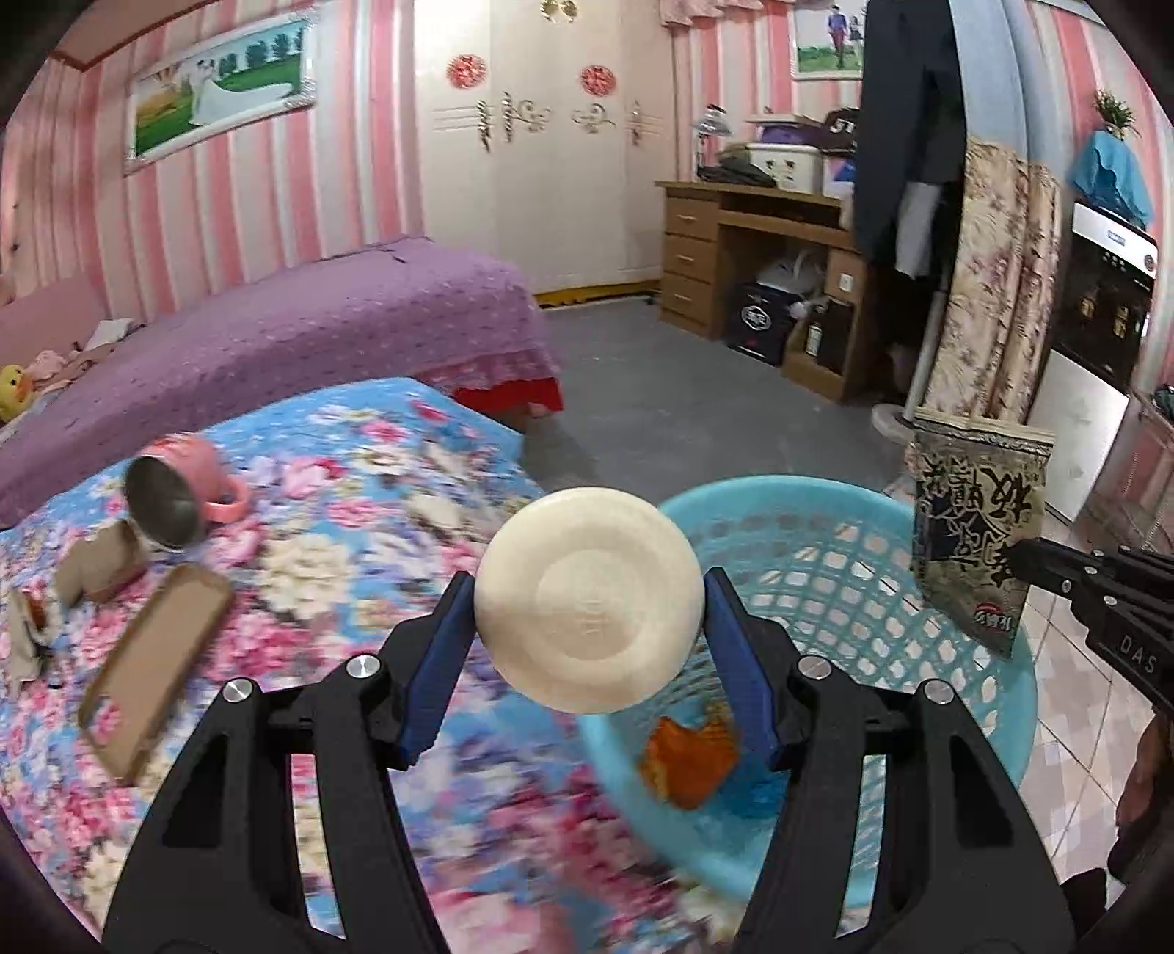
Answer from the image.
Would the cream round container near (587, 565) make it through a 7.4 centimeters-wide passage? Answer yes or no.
Yes.
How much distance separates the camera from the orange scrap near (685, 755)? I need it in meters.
Its depth is about 0.302 meters.
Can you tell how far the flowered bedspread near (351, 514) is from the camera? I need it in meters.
0.248 meters or so.
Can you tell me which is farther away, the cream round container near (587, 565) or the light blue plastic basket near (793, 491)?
The light blue plastic basket is further away.
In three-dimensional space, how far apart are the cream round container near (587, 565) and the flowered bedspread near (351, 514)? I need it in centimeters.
Just about 20.2 centimeters.
